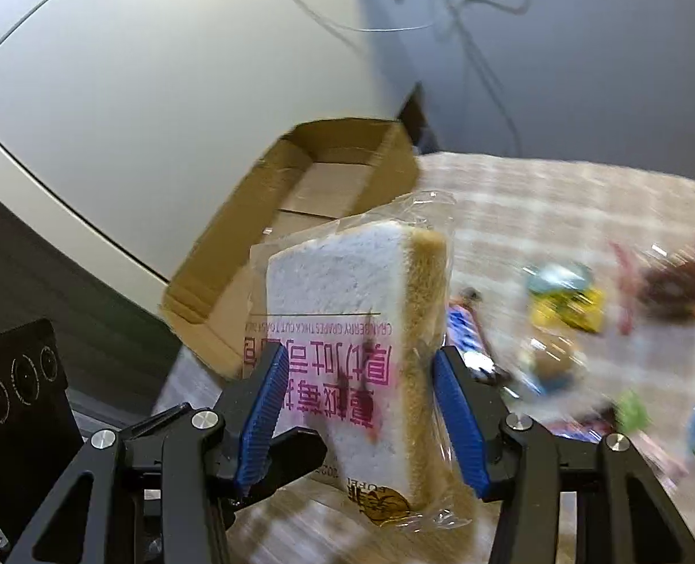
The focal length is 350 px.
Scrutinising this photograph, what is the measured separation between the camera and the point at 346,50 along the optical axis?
501 mm

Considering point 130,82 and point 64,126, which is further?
point 130,82

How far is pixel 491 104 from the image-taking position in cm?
63.1

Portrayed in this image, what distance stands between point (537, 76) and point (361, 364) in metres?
0.675

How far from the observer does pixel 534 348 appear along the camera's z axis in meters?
0.199

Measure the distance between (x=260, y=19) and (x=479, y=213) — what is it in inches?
15.23

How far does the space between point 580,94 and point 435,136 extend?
38.2 cm

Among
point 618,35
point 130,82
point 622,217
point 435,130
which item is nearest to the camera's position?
point 622,217

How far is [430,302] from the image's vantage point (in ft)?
0.366

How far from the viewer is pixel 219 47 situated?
1.125 ft

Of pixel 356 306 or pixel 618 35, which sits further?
pixel 618 35

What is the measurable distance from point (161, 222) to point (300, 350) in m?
0.306

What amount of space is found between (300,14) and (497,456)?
1.862 feet

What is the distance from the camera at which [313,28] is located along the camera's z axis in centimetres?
44.0

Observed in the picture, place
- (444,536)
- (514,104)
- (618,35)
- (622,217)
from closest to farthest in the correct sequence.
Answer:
(444,536) < (622,217) < (618,35) < (514,104)

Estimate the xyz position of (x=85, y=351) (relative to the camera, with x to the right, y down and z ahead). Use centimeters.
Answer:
(-37.4, 10.6, 39.7)

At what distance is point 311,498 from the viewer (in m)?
0.214

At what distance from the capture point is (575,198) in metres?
0.231

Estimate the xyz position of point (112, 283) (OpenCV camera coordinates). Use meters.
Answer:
(-0.243, 0.005, 0.307)

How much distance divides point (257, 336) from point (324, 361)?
0.123 feet

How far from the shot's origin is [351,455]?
4.38 inches

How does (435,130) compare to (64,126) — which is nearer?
(64,126)

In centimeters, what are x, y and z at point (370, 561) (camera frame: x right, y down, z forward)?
(1.3, 17.7, 17.0)
